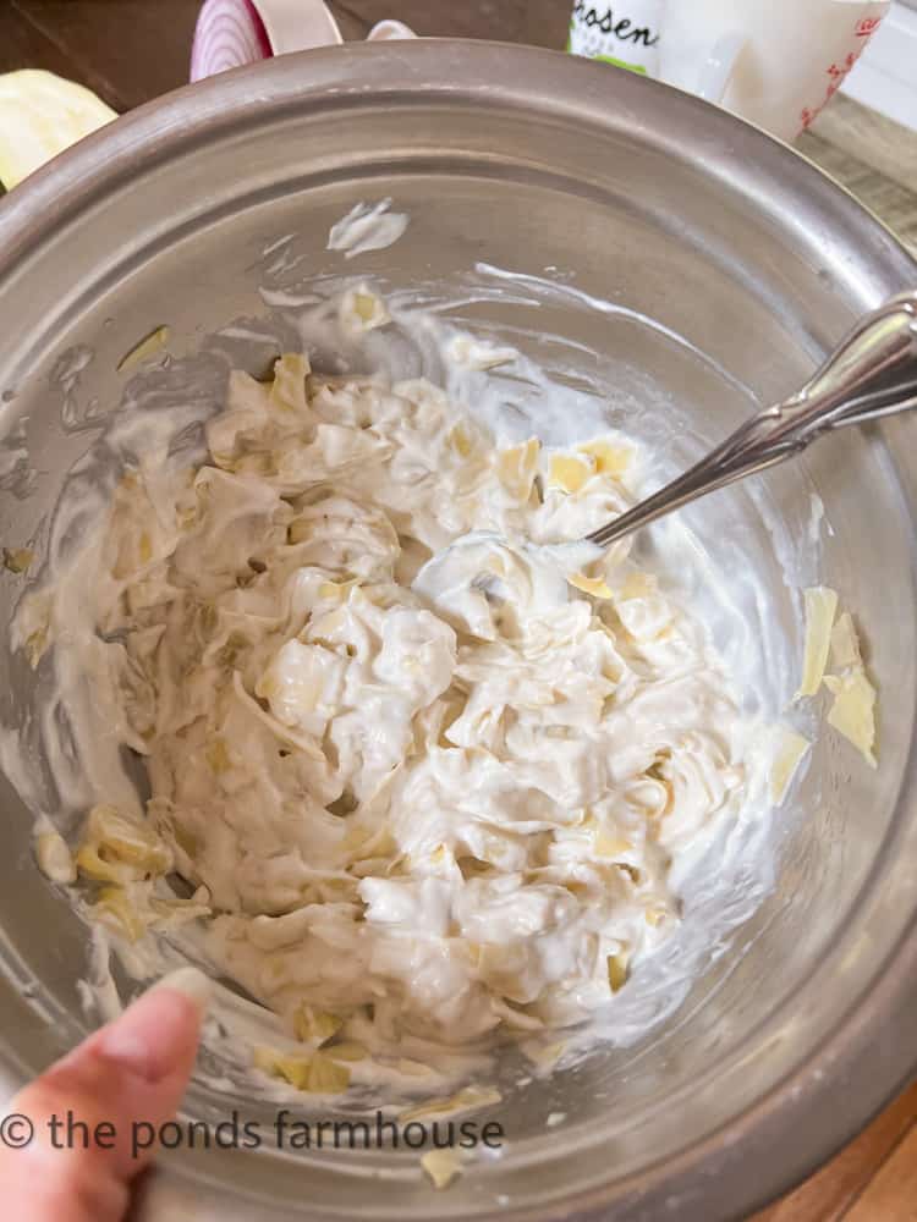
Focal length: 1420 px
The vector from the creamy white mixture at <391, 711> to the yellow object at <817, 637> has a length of 9.6 centimetres.
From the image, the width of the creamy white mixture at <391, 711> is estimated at 16.0 centimetres.
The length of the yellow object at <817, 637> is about 2.4 centimetres.
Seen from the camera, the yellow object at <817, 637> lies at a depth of 30.7 centimetres.
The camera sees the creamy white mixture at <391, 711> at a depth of 32.2 centimetres.
